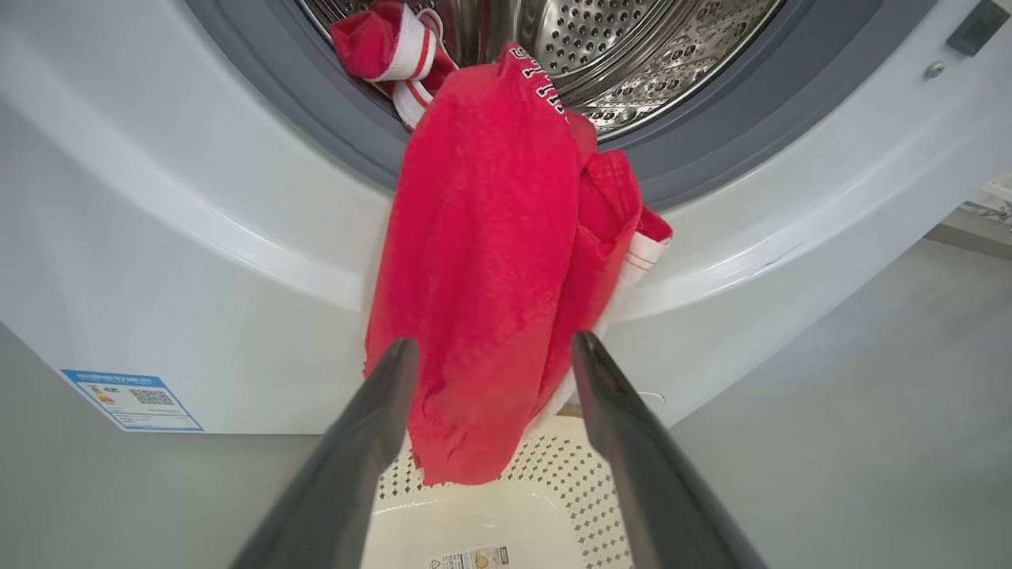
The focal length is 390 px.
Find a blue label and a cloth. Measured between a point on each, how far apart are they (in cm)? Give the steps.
Blue label: pixel (135, 397), depth ~ 28.5 cm
Cloth: pixel (518, 216), depth ~ 17.9 cm
Difference in the image plane ~ 31.0 cm
Depth difference = 28.5 - 17.9 = 10.6 cm
Distance = sqrt(difference in the image plane**2 + depth difference**2) = sqrt(31.0**2 + 10.6**2) = 32.8 cm
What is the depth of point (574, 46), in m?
0.44
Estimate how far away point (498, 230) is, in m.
0.18
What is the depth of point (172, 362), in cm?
25.4
